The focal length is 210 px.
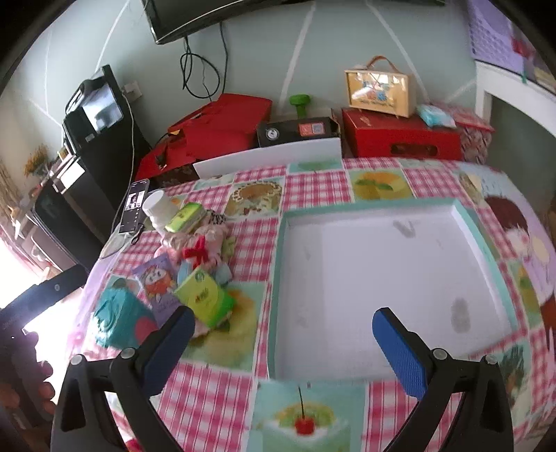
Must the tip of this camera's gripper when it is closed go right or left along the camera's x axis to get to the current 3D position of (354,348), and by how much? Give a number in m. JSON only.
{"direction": "right", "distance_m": 0.075}

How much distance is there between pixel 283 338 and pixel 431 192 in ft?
1.141

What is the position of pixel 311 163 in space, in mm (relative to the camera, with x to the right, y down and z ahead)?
(64, -177, 438)

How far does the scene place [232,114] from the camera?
52.5cm

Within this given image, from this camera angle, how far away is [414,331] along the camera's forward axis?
0.606ft

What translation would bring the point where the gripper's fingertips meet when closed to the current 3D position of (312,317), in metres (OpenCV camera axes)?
(0.034, 0.045, 0.099)

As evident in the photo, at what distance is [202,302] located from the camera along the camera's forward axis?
0.747ft

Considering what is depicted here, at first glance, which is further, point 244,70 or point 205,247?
point 244,70

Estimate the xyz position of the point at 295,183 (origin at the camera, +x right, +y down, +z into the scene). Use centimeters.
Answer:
(2.8, -12.1, 40.3)

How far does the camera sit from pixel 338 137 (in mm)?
454

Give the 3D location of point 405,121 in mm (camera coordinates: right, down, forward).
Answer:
(344, -344, 449)

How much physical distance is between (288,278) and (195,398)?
19.4cm

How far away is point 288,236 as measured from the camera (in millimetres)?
315

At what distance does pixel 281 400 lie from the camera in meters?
0.176

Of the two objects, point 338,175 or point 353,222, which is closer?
point 353,222

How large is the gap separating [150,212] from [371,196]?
376mm

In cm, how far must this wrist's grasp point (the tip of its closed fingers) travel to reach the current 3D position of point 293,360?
11.2

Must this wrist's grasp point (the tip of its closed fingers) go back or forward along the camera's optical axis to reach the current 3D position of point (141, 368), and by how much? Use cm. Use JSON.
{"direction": "back", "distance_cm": 7.5}

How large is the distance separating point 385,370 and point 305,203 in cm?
28.0

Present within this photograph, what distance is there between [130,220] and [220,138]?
1.039 ft

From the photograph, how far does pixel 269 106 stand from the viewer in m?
0.579

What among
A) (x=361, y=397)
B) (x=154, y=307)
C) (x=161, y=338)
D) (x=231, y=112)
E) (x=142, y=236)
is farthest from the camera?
(x=231, y=112)

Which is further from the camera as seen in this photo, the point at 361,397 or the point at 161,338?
the point at 361,397

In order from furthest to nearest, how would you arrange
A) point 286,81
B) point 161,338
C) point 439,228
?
point 286,81
point 439,228
point 161,338

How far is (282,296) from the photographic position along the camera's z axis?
0.835ft

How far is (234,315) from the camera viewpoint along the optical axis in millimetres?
253

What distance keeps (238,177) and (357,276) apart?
0.347 metres
